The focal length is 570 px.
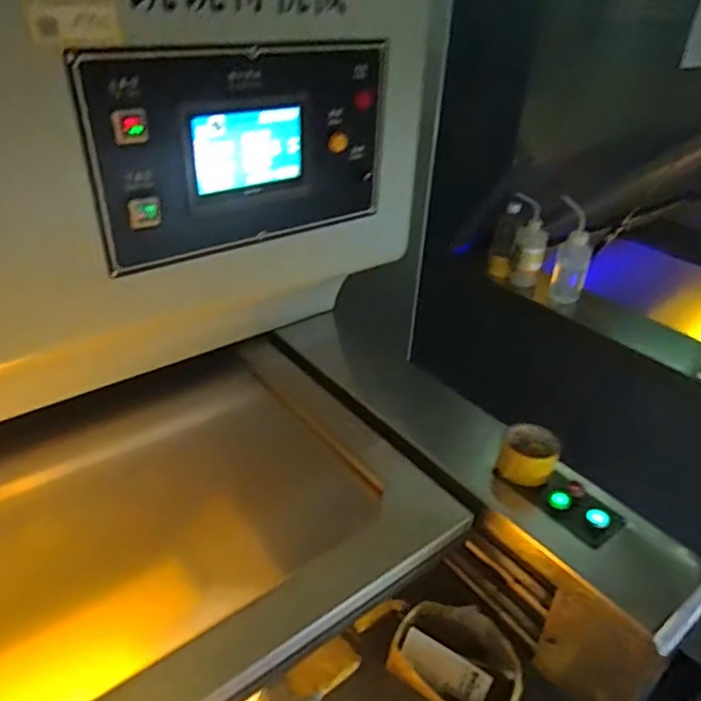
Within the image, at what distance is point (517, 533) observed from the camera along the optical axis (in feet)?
2.68

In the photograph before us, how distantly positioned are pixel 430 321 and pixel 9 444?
1.16m

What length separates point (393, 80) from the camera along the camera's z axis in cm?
85.2

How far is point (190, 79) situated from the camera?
67.3cm

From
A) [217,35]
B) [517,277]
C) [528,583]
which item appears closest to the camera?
[217,35]

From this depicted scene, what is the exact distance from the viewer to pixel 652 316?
1995mm

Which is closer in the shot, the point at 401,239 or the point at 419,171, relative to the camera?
the point at 401,239

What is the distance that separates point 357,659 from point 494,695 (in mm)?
213

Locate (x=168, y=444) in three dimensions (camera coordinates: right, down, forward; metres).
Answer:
(-0.345, 0.178, 1.079)

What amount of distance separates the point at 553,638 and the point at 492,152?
1042mm

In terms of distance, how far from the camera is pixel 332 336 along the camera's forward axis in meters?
1.22

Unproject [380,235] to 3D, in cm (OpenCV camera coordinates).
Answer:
(5.3, -20.1, 99.5)

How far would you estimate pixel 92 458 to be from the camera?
1.03 metres

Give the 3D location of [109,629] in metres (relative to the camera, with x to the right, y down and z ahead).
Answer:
(-0.410, 0.475, 0.970)

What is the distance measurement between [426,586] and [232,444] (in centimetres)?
45.6

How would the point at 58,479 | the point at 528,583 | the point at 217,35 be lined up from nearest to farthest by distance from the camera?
the point at 217,35 → the point at 528,583 → the point at 58,479

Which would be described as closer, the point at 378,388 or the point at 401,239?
the point at 401,239

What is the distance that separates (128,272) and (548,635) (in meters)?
0.77

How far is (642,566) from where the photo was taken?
1089 mm

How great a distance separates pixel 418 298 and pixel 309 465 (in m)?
0.78

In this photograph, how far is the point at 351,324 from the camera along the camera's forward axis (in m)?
1.79

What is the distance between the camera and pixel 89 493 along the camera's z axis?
101.9 cm

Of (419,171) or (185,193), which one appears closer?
(185,193)
